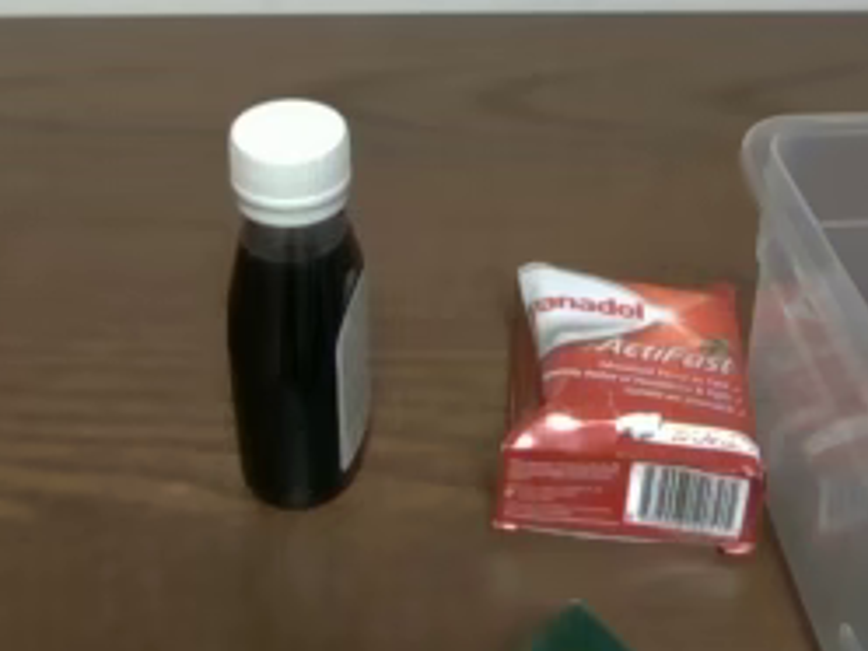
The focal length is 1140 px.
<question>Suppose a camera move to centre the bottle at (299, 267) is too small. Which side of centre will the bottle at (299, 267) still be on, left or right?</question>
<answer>left</answer>
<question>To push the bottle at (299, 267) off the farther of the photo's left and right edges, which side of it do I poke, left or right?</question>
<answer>left</answer>
